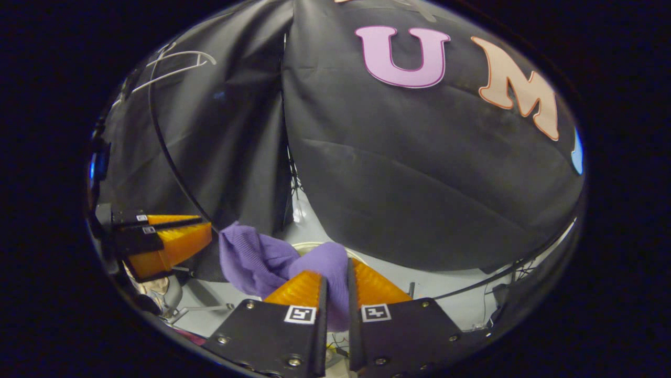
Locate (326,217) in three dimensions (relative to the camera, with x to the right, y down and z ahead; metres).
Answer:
(-0.053, 0.147, 0.887)

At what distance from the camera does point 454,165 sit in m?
0.416

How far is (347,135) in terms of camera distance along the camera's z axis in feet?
1.861

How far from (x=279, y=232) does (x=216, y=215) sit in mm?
452

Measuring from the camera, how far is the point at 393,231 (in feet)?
2.272

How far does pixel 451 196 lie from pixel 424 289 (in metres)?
0.708

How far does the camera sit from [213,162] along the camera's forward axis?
0.576m

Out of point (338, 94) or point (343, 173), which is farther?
point (343, 173)

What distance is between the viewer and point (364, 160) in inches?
23.10

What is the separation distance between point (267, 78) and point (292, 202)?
0.851 metres

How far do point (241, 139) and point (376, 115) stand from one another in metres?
0.533

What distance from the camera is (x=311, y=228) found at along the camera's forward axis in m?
1.088

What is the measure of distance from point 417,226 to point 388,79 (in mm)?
617

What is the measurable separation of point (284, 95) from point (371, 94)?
37.8cm

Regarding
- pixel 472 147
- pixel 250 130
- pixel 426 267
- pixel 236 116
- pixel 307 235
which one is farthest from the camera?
pixel 307 235

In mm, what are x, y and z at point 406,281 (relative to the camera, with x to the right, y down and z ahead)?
(417, 598, 816)

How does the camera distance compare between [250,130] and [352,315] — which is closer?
[352,315]

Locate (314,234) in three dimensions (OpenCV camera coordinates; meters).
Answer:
(-0.147, 0.309, 1.060)

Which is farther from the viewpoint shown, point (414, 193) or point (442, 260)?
point (442, 260)

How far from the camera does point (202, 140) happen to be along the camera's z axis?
48.9 centimetres

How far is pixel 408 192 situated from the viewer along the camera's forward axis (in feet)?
1.834

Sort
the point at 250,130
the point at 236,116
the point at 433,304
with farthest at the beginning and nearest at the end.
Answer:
the point at 250,130, the point at 236,116, the point at 433,304

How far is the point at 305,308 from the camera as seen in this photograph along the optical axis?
0.072 meters
